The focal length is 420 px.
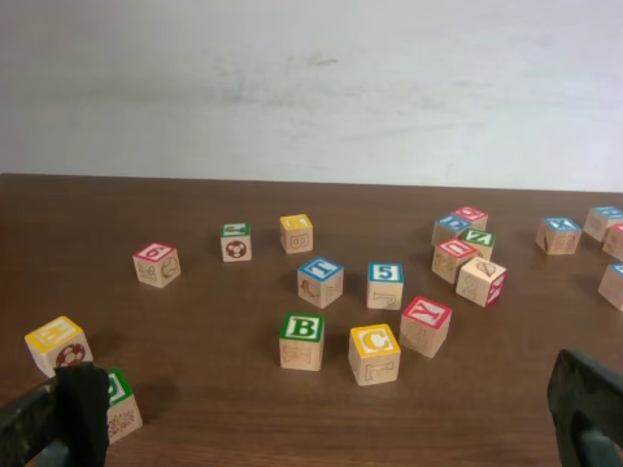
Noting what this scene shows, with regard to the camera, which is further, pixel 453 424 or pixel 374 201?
pixel 374 201

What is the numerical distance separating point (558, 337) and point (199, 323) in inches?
12.02

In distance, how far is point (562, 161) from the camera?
58.4 centimetres

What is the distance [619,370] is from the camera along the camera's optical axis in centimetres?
31.7

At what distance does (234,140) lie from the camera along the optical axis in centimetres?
61.6

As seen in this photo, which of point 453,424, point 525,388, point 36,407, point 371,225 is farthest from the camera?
point 371,225

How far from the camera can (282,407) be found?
292mm

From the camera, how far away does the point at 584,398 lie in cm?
7.8

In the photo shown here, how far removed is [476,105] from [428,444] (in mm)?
447

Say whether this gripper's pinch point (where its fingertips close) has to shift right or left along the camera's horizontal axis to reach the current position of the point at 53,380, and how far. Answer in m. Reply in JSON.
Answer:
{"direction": "left", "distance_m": 0.050}

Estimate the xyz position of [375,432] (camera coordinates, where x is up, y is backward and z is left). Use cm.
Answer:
(-13.0, -27.4, -4.2)

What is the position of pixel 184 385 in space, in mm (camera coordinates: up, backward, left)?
(-112, -309, 93)

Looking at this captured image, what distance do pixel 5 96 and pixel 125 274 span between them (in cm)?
40.0

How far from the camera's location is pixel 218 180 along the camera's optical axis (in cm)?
64.3

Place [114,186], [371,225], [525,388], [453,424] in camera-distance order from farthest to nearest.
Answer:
[114,186]
[371,225]
[525,388]
[453,424]

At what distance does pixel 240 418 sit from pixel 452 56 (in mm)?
484

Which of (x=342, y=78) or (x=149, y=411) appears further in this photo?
(x=342, y=78)

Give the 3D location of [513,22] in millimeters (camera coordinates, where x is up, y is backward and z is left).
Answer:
(256, -505, -245)

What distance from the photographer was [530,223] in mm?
521

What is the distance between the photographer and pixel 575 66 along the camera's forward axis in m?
0.522

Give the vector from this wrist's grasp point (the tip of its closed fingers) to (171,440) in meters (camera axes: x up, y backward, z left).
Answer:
(-0.100, -0.176, 0.090)

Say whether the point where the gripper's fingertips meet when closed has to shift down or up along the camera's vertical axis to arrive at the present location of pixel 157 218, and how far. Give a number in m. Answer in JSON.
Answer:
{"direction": "up", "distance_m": 0.053}

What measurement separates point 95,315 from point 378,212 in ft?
1.128

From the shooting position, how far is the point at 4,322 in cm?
37.0

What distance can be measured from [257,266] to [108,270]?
15.5 cm

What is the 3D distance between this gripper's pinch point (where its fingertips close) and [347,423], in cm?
20.9
